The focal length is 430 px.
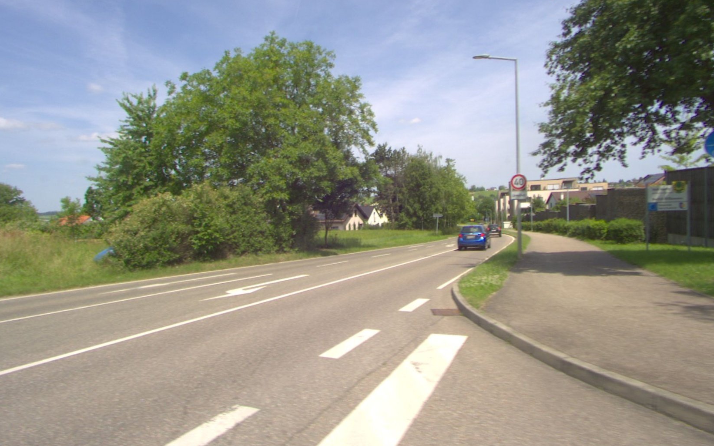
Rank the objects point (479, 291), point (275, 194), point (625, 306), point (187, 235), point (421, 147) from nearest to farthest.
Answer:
point (625, 306), point (479, 291), point (187, 235), point (275, 194), point (421, 147)

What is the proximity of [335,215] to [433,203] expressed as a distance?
4504 centimetres

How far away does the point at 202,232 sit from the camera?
16.4 m

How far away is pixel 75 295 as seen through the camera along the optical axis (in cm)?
987

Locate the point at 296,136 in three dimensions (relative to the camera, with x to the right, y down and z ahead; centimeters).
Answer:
(-312, -430, 2211)

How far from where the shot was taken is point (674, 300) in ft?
22.9

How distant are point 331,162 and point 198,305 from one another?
46.7ft

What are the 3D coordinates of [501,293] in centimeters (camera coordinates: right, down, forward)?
(288, 136, 862)

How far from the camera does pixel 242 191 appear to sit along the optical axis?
19458 mm

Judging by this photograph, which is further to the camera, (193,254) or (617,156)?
(193,254)

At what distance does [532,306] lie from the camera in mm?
7161

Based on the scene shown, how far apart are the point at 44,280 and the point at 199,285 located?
4520 millimetres

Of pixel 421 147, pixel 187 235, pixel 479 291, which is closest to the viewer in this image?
pixel 479 291

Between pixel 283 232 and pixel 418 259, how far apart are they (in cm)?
686

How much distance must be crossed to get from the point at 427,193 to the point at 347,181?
41.9m

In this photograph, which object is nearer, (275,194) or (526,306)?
(526,306)

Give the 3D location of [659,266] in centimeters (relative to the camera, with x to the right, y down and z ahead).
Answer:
(770, 108, 1106)

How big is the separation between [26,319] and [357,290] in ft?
20.9

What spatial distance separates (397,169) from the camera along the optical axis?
72.6m

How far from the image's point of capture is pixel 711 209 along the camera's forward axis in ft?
62.4

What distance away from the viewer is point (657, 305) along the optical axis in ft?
22.1

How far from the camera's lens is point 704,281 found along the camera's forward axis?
8780mm
